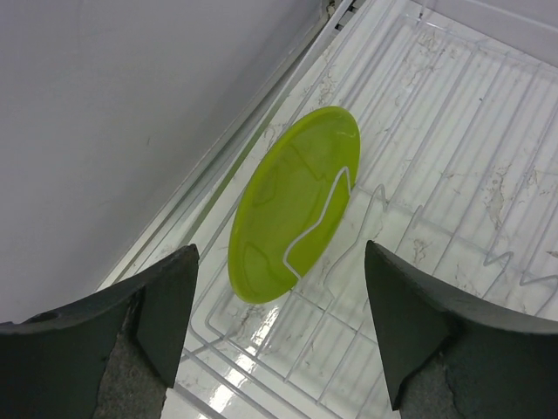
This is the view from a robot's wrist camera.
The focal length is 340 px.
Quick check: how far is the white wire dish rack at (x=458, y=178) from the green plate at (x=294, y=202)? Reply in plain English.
Measured point to point, the white wire dish rack at (x=458, y=178) and the green plate at (x=294, y=202) are 7.5 inches apart.
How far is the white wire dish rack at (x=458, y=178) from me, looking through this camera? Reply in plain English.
The distance from the camera to the white wire dish rack at (x=458, y=178) is 12.5 inches.
